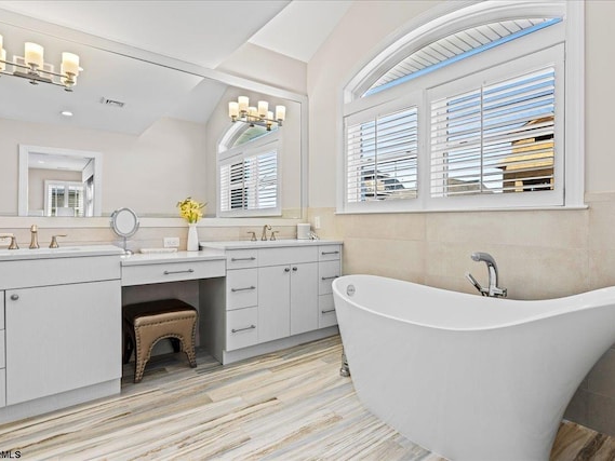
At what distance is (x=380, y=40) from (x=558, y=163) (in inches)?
70.8

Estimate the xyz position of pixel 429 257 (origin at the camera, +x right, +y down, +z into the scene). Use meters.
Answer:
(0.90, 0.20, 2.62)

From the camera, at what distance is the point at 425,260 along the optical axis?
104 inches

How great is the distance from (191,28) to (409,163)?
1902 mm

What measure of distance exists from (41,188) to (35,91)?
63 cm

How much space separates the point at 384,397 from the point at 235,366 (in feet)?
4.09

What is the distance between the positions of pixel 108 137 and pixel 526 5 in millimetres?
2901

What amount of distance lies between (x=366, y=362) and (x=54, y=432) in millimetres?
1592

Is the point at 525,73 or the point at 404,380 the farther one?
the point at 525,73

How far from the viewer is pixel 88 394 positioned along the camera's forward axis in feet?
6.89

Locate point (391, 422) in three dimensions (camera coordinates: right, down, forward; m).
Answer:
(0.42, 0.95, 1.76)

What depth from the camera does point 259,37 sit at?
3.38 metres

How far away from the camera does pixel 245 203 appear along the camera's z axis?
3.37 m

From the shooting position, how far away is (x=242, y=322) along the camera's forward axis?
267 cm

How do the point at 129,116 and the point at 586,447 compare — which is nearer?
the point at 586,447

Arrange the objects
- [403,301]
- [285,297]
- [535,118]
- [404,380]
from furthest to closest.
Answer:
[285,297] > [403,301] > [535,118] > [404,380]

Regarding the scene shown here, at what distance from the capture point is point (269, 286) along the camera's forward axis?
9.26 feet

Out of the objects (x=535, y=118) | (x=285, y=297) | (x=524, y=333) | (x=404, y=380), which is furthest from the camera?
(x=285, y=297)

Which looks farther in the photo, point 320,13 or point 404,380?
point 320,13

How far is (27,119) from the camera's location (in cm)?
237

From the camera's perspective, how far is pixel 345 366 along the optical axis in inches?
95.8

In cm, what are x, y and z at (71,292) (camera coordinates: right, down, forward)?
(-131, 34, 202)

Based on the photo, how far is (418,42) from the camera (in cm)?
283
